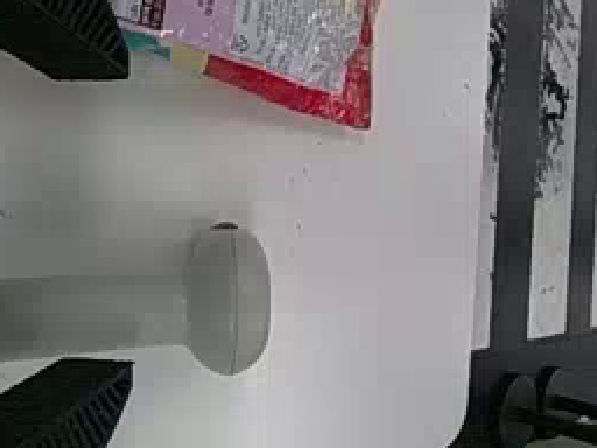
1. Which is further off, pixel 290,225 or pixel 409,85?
pixel 409,85
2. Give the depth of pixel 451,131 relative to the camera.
Somewhere near 43.1 cm.
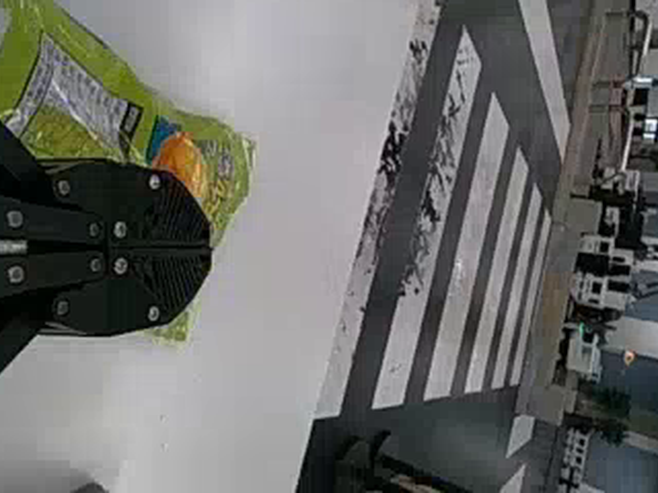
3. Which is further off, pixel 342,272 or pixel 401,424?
pixel 401,424
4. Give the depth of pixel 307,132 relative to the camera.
Somewhere near 45.6 cm.
